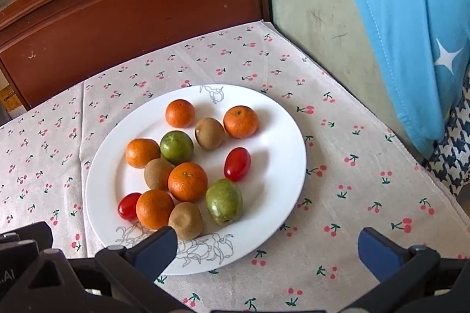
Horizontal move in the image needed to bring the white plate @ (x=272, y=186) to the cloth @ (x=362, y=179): right.
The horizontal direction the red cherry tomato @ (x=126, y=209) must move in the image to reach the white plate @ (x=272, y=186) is right.
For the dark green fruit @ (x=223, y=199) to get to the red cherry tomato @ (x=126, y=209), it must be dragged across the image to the left.
